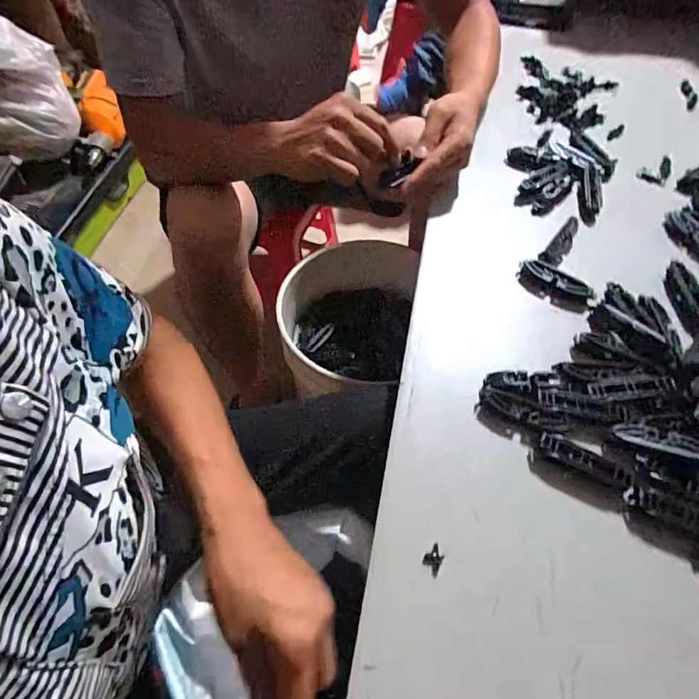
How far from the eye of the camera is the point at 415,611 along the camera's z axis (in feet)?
1.05

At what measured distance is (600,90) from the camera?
2.350 ft

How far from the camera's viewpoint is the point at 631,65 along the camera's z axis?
76.3cm

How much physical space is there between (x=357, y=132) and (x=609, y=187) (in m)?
0.35

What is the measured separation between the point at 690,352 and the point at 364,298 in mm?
532

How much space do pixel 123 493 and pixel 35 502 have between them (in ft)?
0.17

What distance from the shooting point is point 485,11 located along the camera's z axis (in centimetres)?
62.5

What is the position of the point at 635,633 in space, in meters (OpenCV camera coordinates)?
(0.204, 0.203, 0.320)

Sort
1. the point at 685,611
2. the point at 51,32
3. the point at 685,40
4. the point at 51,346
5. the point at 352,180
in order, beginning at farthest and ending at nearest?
the point at 51,32, the point at 685,40, the point at 352,180, the point at 685,611, the point at 51,346

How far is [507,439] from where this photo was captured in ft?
1.28

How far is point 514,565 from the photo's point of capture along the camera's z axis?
339mm

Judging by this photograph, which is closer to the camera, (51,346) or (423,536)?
(51,346)

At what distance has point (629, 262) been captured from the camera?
520mm

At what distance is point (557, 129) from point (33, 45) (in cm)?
114.3

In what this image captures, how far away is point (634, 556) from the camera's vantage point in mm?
344

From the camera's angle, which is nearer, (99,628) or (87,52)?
(99,628)

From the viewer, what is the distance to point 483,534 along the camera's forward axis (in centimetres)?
34.9

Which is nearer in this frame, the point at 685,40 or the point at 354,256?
the point at 354,256

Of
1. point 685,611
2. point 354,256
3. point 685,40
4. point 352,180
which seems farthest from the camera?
point 685,40

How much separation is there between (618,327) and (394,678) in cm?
36.5

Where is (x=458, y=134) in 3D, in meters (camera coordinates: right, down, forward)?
(0.130, -0.255, 0.533)

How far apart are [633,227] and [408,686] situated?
1.769 ft

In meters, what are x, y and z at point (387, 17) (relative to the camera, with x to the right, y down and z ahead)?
(0.155, -1.351, 1.822)
